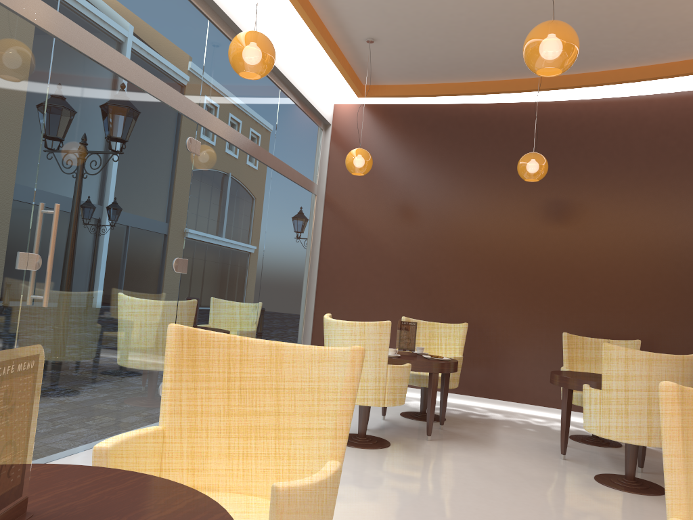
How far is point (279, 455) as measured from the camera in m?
2.04

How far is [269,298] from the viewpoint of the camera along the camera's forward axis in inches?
267

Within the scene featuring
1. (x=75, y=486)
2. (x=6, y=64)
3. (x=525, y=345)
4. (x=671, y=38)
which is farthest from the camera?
(x=525, y=345)

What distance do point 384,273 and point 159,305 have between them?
3758mm

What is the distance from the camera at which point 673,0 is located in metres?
5.23

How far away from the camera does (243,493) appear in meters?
2.06

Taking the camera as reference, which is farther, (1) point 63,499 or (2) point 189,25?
(2) point 189,25

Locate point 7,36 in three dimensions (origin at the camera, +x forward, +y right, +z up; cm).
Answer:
(313, -177, 117)

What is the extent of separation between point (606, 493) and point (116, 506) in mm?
3773

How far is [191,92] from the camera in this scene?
489 cm

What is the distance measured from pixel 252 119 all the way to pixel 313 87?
1654mm

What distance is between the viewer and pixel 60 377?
3.69 m

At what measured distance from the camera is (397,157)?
796 centimetres

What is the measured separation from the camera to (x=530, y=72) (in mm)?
7081

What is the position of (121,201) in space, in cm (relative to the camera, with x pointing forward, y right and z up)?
(413, -155, 40)

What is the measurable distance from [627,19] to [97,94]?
15.6 feet

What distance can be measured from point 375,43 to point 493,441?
4347 mm

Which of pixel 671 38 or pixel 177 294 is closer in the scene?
pixel 177 294

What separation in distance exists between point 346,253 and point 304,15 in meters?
3.19

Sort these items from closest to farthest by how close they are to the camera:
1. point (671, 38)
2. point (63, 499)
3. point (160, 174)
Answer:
point (63, 499), point (160, 174), point (671, 38)

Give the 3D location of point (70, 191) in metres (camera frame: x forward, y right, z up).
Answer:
(3.66, -1.68, 0.42)

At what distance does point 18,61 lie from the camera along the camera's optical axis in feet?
10.5

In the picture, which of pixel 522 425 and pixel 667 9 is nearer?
pixel 667 9
